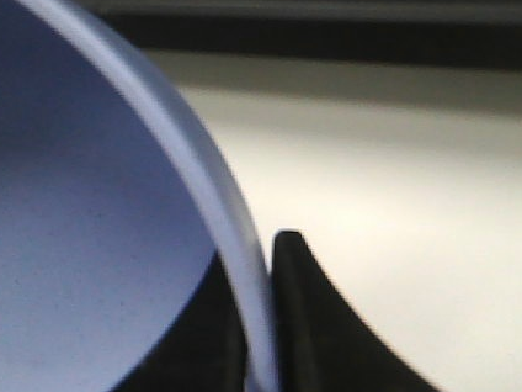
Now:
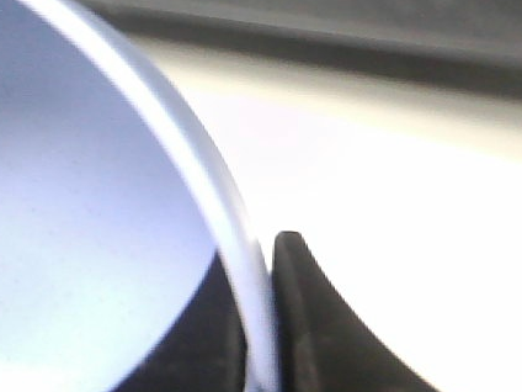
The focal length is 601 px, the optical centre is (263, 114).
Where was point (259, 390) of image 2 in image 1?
moved
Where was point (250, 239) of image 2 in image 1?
on the gripper
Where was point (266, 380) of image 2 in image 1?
moved
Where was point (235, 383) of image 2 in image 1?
on the gripper
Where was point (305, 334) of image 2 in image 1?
on the gripper
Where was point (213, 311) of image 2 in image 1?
on the gripper
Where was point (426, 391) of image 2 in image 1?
on the gripper
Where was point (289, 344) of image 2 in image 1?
on the gripper
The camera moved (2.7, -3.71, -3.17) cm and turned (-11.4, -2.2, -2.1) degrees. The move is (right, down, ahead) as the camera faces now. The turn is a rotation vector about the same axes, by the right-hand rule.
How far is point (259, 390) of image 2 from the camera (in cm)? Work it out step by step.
Same point in image 1: it moved, so can't triangulate
Depth by eye ≈ 8.9 cm
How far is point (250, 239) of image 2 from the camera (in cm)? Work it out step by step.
Same point in image 1: it moves with the camera, so can't triangulate
Depth by eye ≈ 10.6 cm
